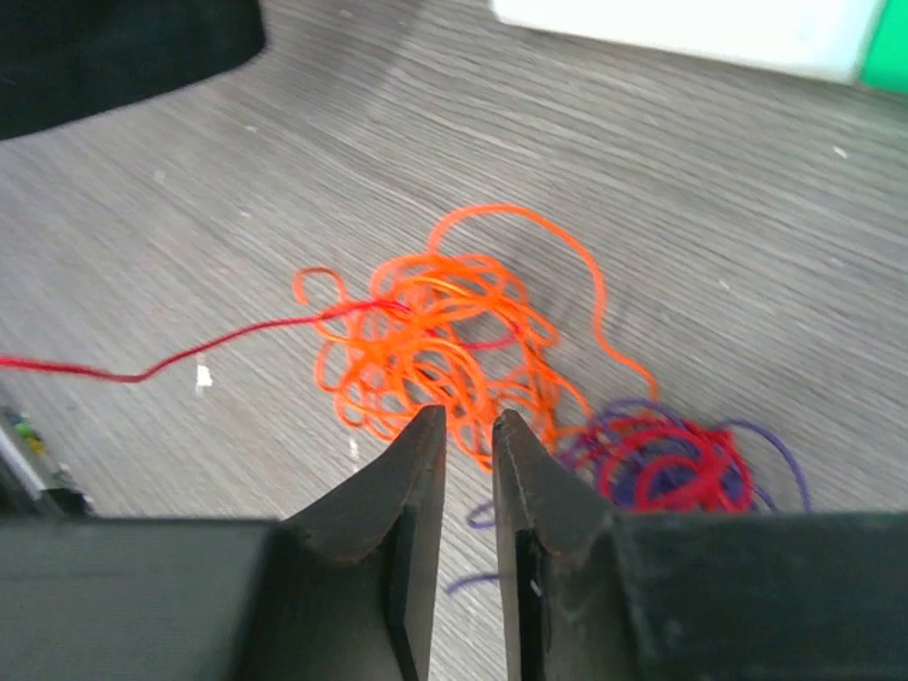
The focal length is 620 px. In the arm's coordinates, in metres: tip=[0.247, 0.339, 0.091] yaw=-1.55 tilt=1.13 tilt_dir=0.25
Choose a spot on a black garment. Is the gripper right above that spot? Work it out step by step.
Black garment: pixel (2, 67)
Where the gripper would land: (564, 438)
Error right in the image: about -0.130 m
Error up in the image: about 0.107 m
Image right, in the arm's axes = (cos(yaw), sin(yaw)) = (cos(-1.55), sin(-1.55)) = (0.021, -1.000)
Image up, in the arm's axes = (-sin(yaw), cos(yaw)) = (1.000, 0.021)
Move = error right * image right + error up * image up = -0.130 * (0.021, -1.000) + 0.107 * (1.000, 0.021) = (0.104, 0.132) m
New position = tip + move = (0.247, 0.339) + (0.104, 0.132) = (0.351, 0.471) m
Distance to move = sqrt(0.104^2 + 0.132^2) = 0.168 m
Lined up (within 0.02 m)? 0.168 >= 0.02, so no
